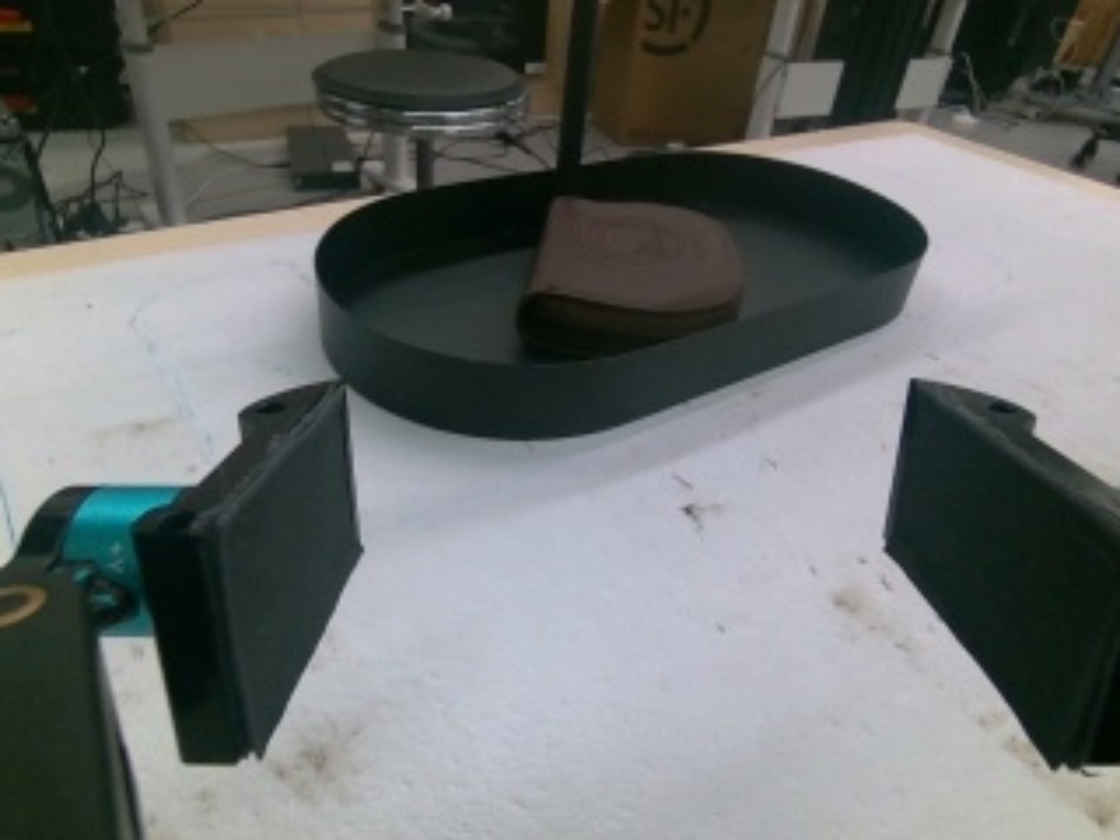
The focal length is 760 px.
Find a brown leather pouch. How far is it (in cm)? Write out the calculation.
Location: (635, 278)
Opposite edges: (533, 273), (739, 289)
Span in the image = √((739 - 533)² + (289 - 273)²) = 207 px
Actual span ≈ 8.0 cm
Distance from the camera = focal length × actual span / span in the image = 760 × 8.0 / 207 = 29.4 cm
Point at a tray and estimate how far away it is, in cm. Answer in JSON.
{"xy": [425, 257], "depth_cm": 35.0}
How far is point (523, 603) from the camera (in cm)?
20.0
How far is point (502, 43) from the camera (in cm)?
267.6
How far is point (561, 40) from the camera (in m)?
2.662
